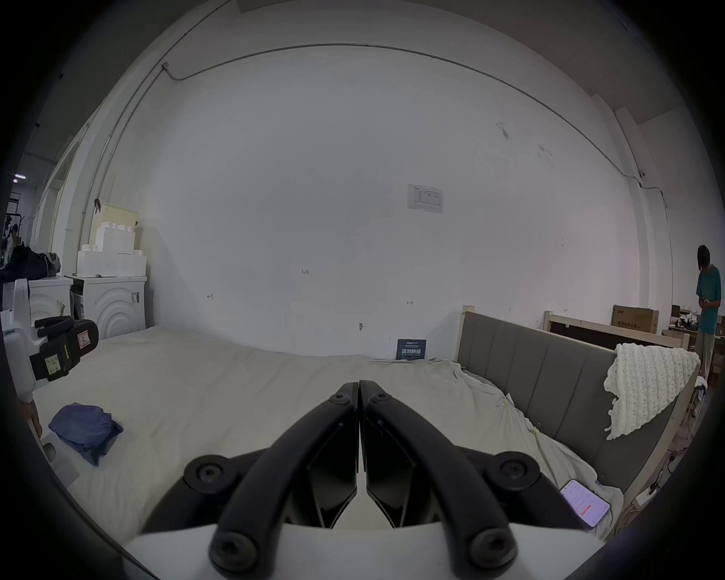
- Compare the depth of point (300, 316) and point (311, 396); which is closer to the camera? Answer in JSON.
- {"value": "point (311, 396)"}
- what depth is point (527, 248) at
Give it in inches. Answer in JSON.
- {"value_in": 48.8}
- So how far is point (401, 149) from point (366, 142) in inches? Answer in JSON.
- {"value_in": 8.9}
- what depth is point (366, 142) at
Give it in inches. Answer in JSON.
- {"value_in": 45.6}
- Give the 3D distance separating point (311, 396) and point (312, 199). Give it in inches. Answer in JSON.
- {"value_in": 40.5}
- What's the camera's distance to point (312, 199) in inches? Answer in JSON.
- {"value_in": 45.7}
